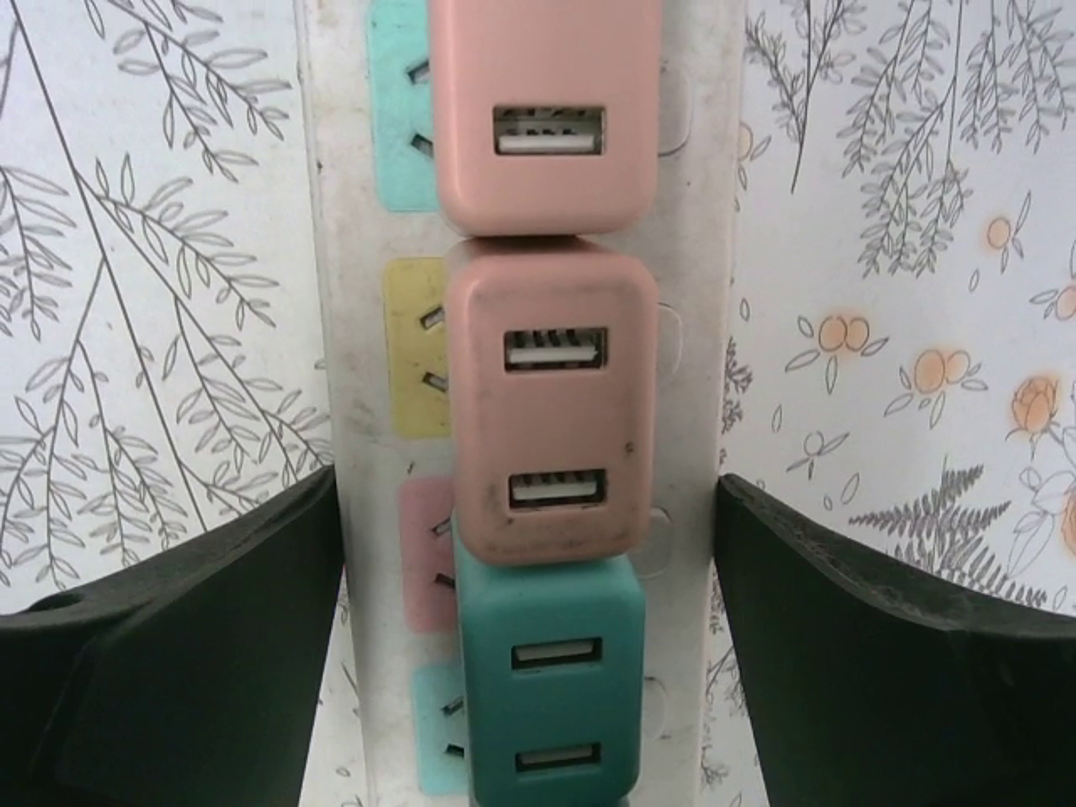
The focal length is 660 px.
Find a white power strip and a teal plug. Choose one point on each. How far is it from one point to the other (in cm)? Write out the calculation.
White power strip: pixel (681, 242), depth ≈ 12.6 cm
Teal plug: pixel (550, 634), depth ≈ 9.6 cm
Offset across the image ≈ 6.9 cm
Depth offset = 12.6 - 9.6 = 3.0 cm
Straight-line distance = sqrt(offset across the image^2 + depth offset^2) = sqrt(6.9^2 + 3.0^2) = 7.5 cm
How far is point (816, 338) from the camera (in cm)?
18.0
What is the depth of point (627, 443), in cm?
9.1
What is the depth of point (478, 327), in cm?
8.4
